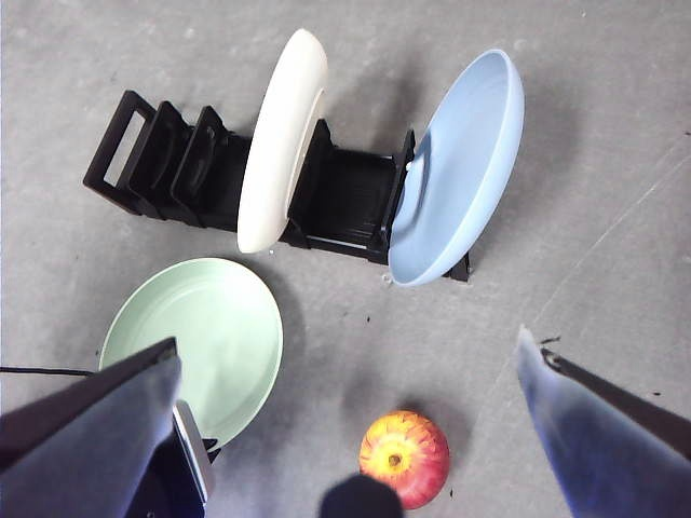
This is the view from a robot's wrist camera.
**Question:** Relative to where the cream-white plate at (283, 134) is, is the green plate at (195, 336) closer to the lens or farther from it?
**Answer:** Farther

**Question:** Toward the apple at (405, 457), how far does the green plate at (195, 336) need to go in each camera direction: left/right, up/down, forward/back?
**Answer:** Right by 0.204 metres; down by 0.069 metres; back by 0.140 metres

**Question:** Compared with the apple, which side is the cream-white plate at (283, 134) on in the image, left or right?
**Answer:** Left

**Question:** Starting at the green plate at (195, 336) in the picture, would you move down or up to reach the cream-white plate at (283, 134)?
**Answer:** Up

